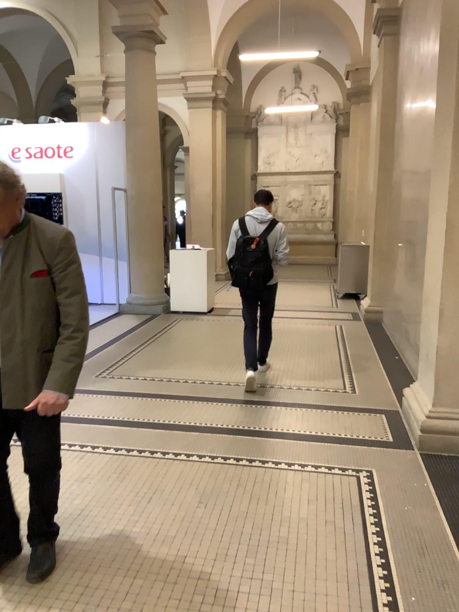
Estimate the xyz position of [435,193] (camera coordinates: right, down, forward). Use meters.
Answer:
(1.39, -0.75, 3.46)

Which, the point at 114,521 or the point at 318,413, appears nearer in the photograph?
the point at 114,521

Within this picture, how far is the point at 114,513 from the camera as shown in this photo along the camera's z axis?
8.57 ft

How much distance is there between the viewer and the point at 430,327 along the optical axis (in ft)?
11.5

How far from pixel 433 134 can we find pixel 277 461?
8.01ft

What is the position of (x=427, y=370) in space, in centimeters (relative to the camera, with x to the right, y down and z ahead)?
(137, 46, 355)

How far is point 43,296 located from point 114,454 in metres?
1.67

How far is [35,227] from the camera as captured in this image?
2.00m

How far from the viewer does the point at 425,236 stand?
11.9 feet

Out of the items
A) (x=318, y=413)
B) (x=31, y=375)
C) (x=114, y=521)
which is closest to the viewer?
(x=31, y=375)

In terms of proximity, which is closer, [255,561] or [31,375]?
[31,375]

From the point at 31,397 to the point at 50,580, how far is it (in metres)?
0.83

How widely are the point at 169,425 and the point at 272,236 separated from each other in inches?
72.8

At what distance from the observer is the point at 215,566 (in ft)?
7.31

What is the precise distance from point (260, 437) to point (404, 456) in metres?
0.94

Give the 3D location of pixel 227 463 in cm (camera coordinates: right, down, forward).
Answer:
(-2, 99, 316)

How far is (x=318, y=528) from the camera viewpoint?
2506mm

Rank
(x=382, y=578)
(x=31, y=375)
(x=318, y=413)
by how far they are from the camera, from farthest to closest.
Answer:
(x=318, y=413) > (x=382, y=578) > (x=31, y=375)

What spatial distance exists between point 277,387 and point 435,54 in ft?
9.26

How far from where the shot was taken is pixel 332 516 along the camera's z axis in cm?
260

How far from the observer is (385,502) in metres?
2.73

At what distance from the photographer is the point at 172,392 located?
4430mm
